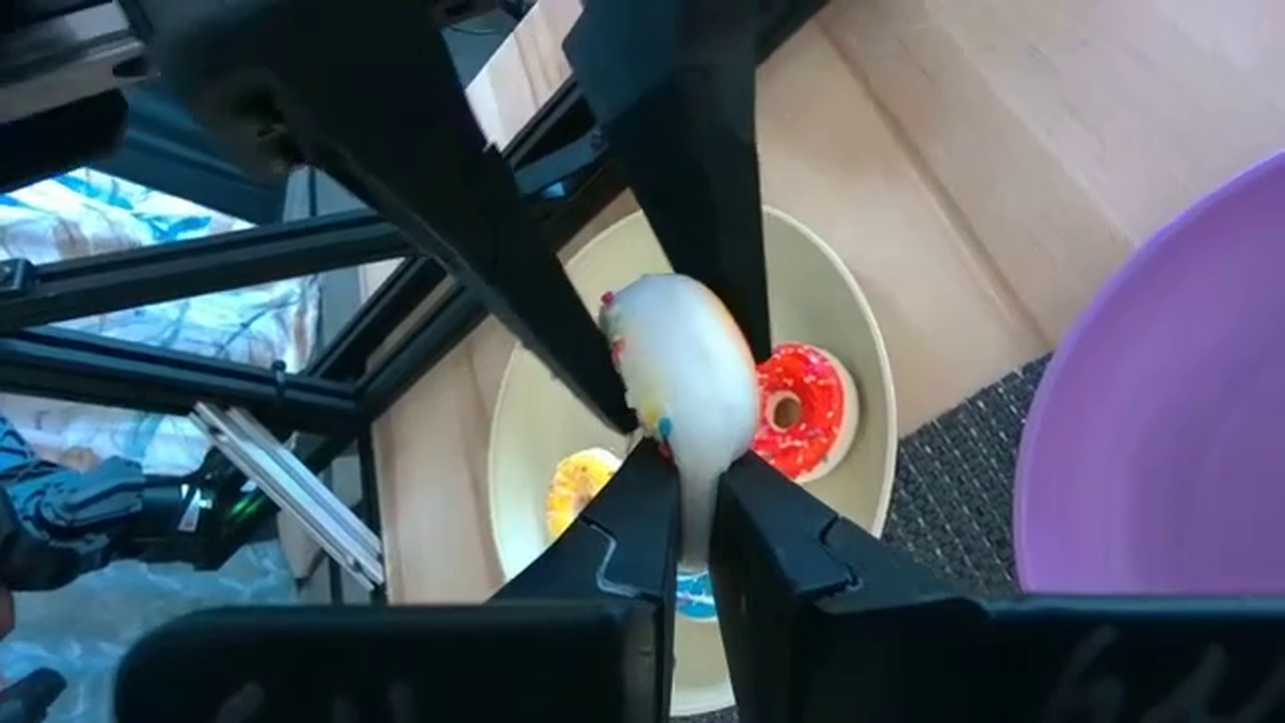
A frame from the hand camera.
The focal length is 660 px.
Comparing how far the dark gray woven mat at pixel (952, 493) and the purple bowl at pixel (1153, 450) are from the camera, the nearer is the purple bowl.
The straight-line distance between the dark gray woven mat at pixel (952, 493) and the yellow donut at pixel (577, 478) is 0.148m.
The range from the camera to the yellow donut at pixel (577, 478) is 0.283m.
